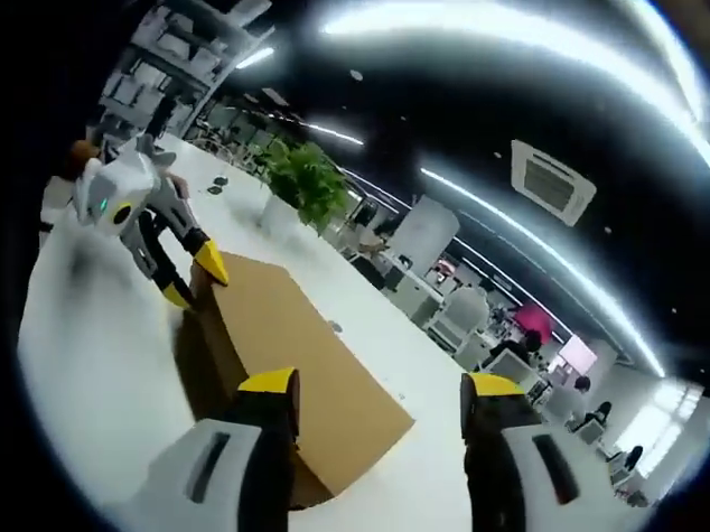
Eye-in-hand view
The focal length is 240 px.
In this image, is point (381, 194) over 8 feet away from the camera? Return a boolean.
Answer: True
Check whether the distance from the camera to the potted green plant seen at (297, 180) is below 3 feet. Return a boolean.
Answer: True
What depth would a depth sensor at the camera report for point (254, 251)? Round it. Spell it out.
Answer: Two feet.
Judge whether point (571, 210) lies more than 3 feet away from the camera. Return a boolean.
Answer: True
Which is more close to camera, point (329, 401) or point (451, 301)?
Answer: Point (329, 401).
